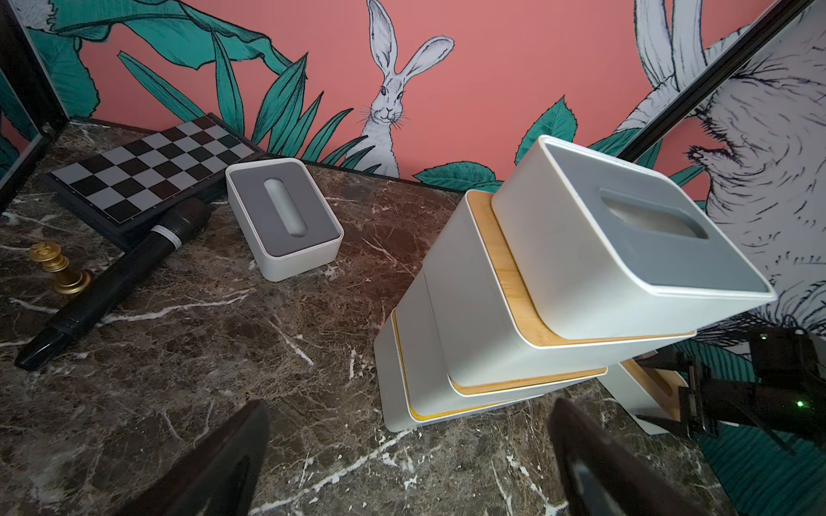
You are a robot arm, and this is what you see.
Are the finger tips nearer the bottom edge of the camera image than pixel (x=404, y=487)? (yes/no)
No
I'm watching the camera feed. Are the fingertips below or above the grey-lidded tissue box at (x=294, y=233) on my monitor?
Below
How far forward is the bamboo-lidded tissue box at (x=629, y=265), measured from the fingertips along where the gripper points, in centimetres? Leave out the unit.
6
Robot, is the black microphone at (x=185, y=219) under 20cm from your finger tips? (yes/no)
No
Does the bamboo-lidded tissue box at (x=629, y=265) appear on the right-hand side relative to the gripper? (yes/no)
Yes
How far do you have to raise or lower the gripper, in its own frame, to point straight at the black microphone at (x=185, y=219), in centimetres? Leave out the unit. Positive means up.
-6
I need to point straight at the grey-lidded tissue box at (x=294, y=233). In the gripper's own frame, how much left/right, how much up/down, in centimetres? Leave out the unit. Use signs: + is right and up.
[-17, -9]
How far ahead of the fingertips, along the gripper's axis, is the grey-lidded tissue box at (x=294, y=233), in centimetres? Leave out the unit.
34
